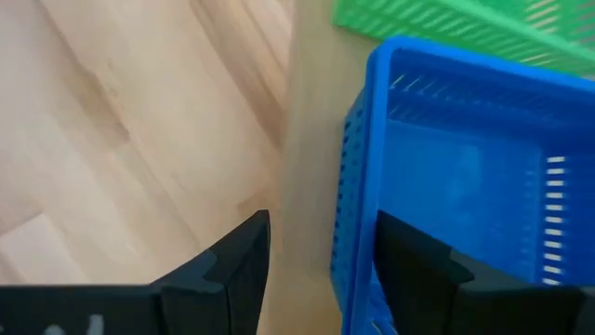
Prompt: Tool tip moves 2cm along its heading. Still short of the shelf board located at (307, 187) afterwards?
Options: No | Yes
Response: Yes

